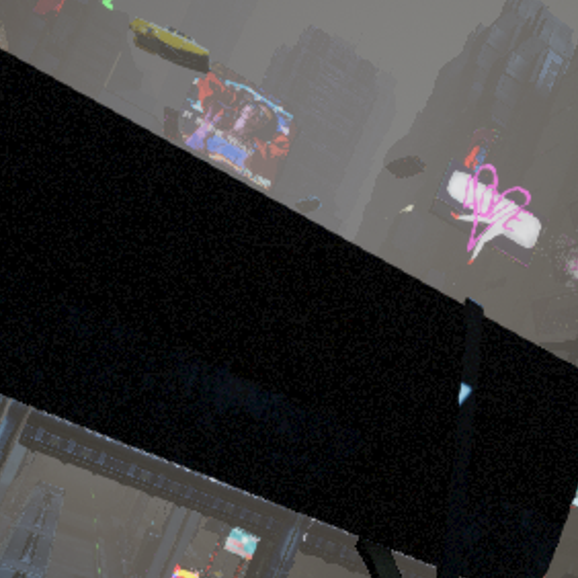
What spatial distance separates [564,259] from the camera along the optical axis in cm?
7228

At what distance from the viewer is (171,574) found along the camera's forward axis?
48.8m

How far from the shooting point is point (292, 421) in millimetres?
4832

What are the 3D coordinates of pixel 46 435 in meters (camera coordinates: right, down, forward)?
(-10.04, 6.20, 26.62)

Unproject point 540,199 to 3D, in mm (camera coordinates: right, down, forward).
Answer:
(30563, -9959, 82757)

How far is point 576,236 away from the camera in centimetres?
7145

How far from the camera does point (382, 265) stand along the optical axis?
525 cm

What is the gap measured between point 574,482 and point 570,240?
7234cm

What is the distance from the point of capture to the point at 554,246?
74.4 meters

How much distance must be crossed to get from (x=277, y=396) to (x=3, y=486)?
48.7 m

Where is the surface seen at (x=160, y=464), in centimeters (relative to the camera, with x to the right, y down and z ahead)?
(-554, 770, 2750)

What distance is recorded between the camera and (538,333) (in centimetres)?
6944

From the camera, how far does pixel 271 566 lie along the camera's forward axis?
92.9ft

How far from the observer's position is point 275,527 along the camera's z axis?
28.7m
